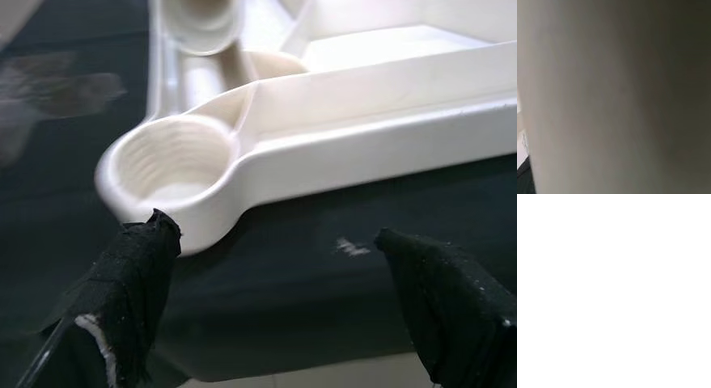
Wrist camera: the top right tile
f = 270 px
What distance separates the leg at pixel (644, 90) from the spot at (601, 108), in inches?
0.3 in.
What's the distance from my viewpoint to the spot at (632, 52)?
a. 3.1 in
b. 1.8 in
b. 1.8 in
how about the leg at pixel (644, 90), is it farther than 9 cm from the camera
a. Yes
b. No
b. No
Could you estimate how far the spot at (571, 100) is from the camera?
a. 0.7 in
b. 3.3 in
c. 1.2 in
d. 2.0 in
d. 2.0 in
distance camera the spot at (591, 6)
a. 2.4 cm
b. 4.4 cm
b. 4.4 cm
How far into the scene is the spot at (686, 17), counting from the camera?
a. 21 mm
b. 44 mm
b. 44 mm
